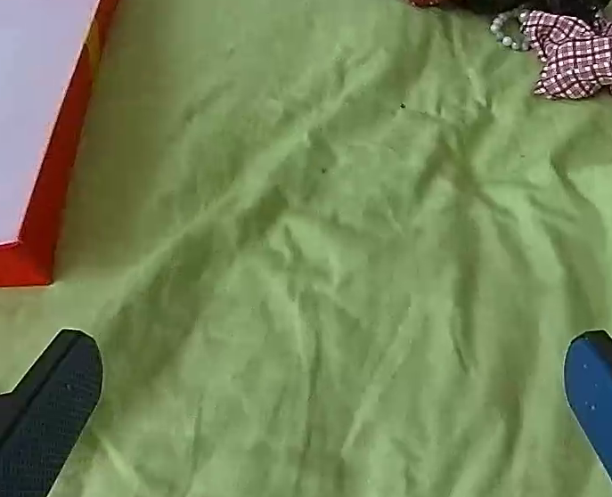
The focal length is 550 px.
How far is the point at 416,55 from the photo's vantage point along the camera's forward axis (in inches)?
11.08

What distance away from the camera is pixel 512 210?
0.220 meters

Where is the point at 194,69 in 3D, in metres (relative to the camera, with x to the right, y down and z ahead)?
(-0.061, -0.096, 0.282)

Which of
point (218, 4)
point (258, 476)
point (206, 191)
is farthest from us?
point (218, 4)

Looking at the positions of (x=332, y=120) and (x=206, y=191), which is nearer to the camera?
(x=206, y=191)

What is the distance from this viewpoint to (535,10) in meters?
0.290

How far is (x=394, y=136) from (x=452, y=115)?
34 mm

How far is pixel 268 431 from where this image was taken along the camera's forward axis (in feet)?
0.577

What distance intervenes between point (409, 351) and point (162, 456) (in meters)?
0.092

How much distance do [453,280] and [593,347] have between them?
0.112 meters

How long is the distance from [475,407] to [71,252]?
0.169 m

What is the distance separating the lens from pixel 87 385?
0.329 feet

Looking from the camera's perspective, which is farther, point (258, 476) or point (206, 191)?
point (206, 191)

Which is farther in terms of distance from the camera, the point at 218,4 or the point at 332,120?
the point at 218,4

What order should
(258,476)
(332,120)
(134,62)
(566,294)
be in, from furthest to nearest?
(134,62) → (332,120) → (566,294) → (258,476)

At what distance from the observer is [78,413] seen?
0.096 meters

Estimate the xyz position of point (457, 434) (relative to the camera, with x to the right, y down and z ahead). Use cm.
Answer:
(4.9, 6.3, 17.1)

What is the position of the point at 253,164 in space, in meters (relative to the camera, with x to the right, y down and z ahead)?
(-0.024, -0.037, 0.242)

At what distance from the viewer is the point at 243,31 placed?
0.978 feet

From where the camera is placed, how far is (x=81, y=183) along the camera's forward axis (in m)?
0.239

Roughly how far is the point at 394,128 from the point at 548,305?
0.111 metres

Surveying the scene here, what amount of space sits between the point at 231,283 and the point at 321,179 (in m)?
0.062

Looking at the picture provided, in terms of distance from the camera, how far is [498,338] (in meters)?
0.187
